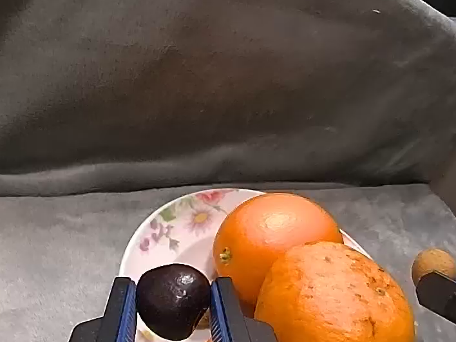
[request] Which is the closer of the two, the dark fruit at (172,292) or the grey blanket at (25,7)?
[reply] the dark fruit
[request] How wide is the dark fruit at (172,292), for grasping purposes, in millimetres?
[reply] 21 mm
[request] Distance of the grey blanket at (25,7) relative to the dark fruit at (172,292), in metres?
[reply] 0.163 m
